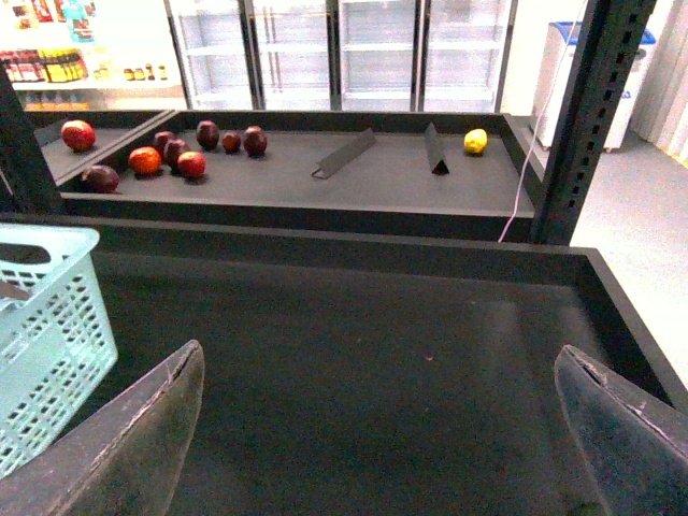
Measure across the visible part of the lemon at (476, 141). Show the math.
Actual span ≈ 8.2 cm
Edges: (476, 129), (476, 156)
Span in the image = 156 - 129 = 27 px
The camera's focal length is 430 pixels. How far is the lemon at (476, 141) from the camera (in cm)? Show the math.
Distance = focal length * actual span / span in the image = 430 * 8.2 / 27 = 130.6 cm
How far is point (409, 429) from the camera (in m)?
0.54
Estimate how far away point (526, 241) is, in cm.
84.9
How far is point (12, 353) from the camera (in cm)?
41.9
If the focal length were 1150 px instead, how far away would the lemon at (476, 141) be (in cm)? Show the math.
Distance = focal length * actual span / span in the image = 1150 * 8.2 / 27 = 349.3 cm
